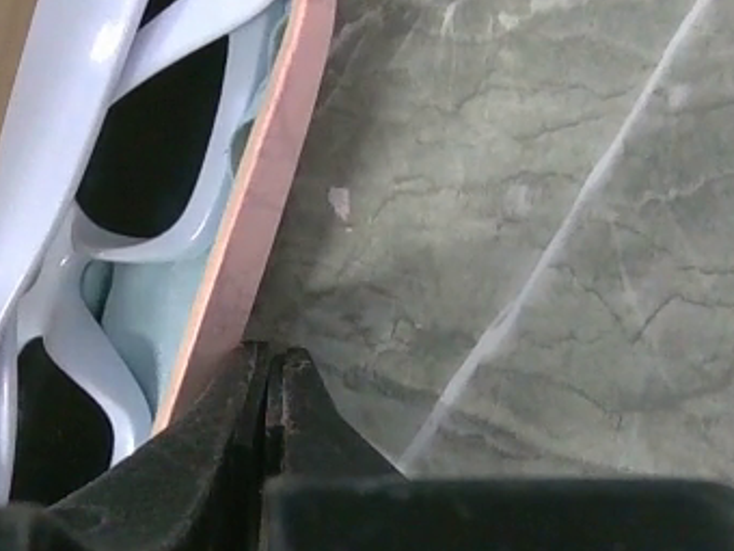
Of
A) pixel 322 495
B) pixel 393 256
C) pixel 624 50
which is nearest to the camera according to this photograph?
pixel 322 495

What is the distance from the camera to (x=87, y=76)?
0.400 ft

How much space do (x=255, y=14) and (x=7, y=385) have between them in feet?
0.240

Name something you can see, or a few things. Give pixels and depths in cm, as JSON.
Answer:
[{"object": "white-framed sunglasses", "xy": [109, 243], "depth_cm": 13.9}, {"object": "light blue cloth", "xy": [141, 336], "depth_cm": 14.6}]

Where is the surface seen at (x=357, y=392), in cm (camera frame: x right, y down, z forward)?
(-0.2, 2.0, 14.8)

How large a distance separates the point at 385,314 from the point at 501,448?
2.9 centimetres

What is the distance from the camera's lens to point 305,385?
12.2 cm

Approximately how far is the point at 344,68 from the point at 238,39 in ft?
0.069

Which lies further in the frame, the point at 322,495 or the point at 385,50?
the point at 385,50

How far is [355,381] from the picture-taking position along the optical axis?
0.486 feet

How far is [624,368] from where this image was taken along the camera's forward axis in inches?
5.06

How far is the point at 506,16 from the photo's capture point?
128 mm

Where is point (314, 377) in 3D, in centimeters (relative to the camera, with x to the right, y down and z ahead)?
(-0.8, 1.5, 12.9)

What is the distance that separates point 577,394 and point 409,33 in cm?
6.2

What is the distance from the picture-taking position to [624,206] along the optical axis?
12.5 cm

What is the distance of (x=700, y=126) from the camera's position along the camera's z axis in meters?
0.119

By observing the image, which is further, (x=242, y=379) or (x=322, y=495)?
(x=242, y=379)

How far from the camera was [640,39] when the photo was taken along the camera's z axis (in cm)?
12.1
